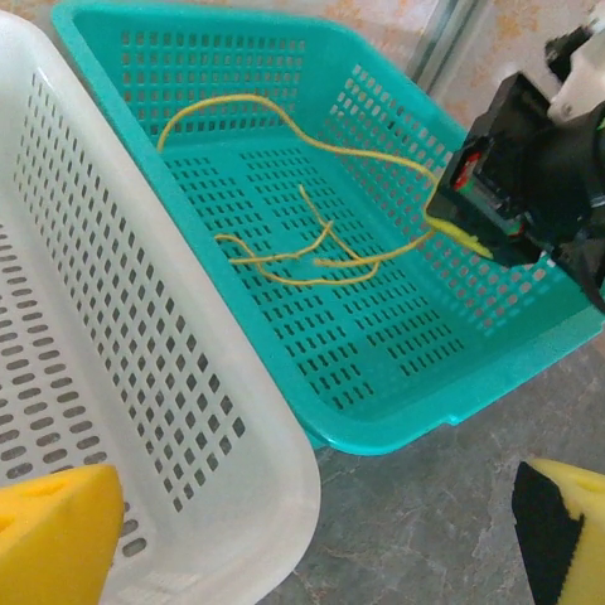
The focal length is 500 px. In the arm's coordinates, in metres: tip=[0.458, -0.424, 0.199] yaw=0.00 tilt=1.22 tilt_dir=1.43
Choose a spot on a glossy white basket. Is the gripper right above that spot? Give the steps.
Glossy white basket: at (203, 403)
Spot straight below the gripper: (230, 580)
Gap right in the picture: about -0.014 m
Gap up in the picture: about 0.071 m
Picture right, in the arm's axes = (cos(yaw), sin(yaw)) = (cos(0.00), sin(0.00)) = (1.000, 0.000)
Picture up, in the arm's axes = (-sin(yaw), cos(yaw)) = (0.000, 1.000)
Move = gap right * picture right + gap up * picture up = -0.014 * (1.000, 0.000) + 0.071 * (0.000, 1.000) = (-0.014, 0.071) m
Goal = tip + move = (0.458, -0.424) + (-0.014, 0.071) = (0.444, -0.353) m
Distance to move = sqrt((-0.014)^2 + 0.071^2) = 0.072 m
Lined up (within 0.02 m)? 0.072 >= 0.02, so no
